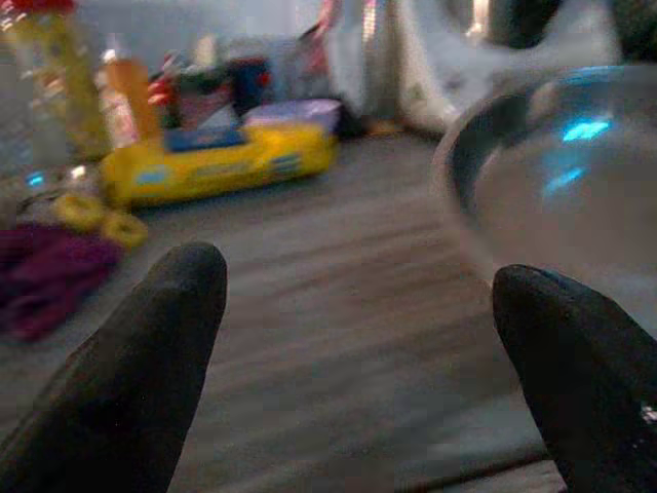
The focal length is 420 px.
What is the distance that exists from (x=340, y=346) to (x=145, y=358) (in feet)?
0.544

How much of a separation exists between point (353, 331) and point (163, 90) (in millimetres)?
479

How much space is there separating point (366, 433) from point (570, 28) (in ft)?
2.064

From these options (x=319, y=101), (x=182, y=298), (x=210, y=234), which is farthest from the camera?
(x=319, y=101)

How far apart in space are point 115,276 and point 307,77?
498 millimetres

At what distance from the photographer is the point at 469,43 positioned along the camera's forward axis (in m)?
0.547

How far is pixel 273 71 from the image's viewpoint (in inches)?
26.67

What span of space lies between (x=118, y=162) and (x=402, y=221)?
10.92 inches

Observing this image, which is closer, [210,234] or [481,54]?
[210,234]

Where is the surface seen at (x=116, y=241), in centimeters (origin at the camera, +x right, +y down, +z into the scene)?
(-16.7, -0.3, 32.6)

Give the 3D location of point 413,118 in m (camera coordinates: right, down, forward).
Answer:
(0.125, -0.191, 0.624)

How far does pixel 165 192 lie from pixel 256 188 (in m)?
0.099

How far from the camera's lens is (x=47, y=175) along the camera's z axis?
495 millimetres

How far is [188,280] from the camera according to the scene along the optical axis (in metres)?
0.078

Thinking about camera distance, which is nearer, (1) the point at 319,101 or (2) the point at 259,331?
(2) the point at 259,331

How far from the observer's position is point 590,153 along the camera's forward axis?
0.195m

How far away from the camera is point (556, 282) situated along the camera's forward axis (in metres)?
0.082

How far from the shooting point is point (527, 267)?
0.093 meters

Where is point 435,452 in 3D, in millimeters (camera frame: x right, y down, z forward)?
(42, 81, 163)

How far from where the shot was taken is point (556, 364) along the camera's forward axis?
0.244ft

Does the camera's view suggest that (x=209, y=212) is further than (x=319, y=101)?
No

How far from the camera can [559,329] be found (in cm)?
7.4

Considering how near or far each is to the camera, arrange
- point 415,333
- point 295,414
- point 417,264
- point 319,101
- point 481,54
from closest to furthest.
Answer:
1. point 295,414
2. point 415,333
3. point 417,264
4. point 481,54
5. point 319,101
